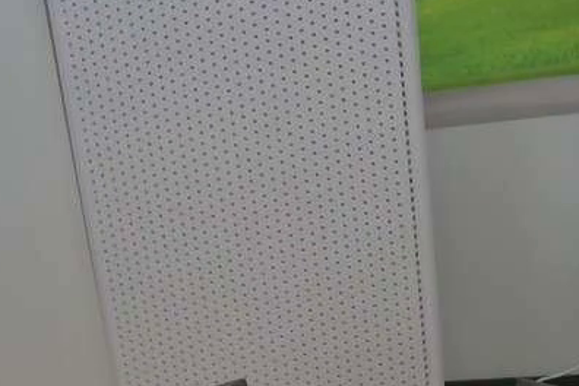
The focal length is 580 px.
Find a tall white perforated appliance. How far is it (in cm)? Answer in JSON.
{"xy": [236, 37], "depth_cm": 81.7}
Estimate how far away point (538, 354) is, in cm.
140.0
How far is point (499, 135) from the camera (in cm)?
130.8
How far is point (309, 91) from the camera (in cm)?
82.1
